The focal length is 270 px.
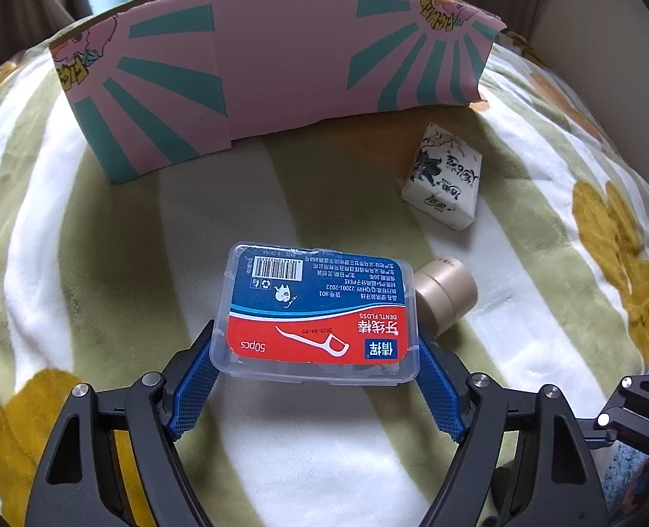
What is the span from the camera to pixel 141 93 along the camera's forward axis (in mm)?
92

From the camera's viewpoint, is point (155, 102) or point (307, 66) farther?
point (307, 66)

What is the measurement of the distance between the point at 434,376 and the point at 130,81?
0.591 ft

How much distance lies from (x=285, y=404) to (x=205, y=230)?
0.294 ft

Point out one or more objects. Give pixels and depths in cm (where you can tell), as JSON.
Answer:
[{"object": "clear dental floss box", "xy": [317, 311]}, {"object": "white tissue pack", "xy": [443, 177], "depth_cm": 14.6}, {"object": "beige round jar", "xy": [446, 293], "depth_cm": 11.3}]

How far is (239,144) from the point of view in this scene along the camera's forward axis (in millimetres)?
148

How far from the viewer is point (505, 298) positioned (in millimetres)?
142

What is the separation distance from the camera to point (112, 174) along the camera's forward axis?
0.394 feet

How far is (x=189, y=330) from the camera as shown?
0.110m

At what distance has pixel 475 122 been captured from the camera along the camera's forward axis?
0.649 feet

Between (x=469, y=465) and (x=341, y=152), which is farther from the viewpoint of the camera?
(x=341, y=152)

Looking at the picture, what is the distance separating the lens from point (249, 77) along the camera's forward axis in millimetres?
113

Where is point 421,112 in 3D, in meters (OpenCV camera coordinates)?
(0.079, -0.121, 0.187)

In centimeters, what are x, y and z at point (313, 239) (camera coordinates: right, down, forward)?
(-0.5, -1.2, 13.7)

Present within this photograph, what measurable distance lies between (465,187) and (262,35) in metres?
0.142

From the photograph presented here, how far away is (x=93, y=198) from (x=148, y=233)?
0.054m

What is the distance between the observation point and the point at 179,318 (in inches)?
4.36

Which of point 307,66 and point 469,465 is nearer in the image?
point 469,465
